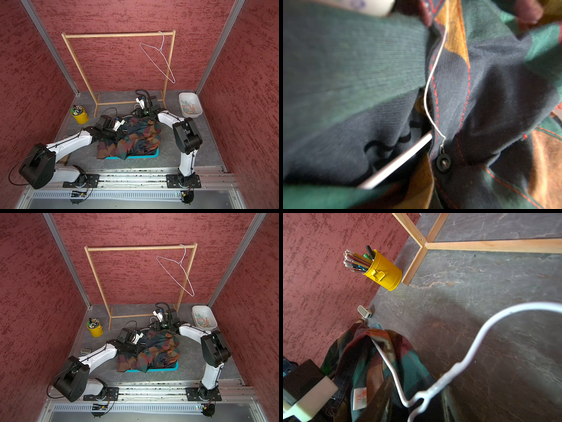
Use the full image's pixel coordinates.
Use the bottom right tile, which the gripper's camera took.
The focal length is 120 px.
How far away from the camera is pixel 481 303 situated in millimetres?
227

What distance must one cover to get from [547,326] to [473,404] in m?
0.144

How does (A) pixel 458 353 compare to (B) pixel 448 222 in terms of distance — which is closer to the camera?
(A) pixel 458 353

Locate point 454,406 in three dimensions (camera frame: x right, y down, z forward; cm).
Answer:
(1.7, 4.6, 6.7)

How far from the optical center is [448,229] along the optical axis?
0.362m

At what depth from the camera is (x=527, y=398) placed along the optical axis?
155mm

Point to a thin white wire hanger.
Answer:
(473, 346)

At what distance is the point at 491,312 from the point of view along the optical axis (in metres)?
0.210

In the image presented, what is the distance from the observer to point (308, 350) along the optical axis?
58.9 centimetres

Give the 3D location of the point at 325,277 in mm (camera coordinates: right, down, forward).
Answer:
(-430, -162, 487)

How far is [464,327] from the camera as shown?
23.2cm

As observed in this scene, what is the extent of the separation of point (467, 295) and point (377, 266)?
0.298m

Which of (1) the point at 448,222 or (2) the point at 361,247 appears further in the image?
(2) the point at 361,247

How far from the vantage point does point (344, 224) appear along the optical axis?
1.455 feet

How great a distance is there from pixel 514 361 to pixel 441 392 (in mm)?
137

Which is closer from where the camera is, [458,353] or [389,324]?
[458,353]

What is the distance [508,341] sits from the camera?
18.4 centimetres

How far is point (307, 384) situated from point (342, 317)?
590 millimetres
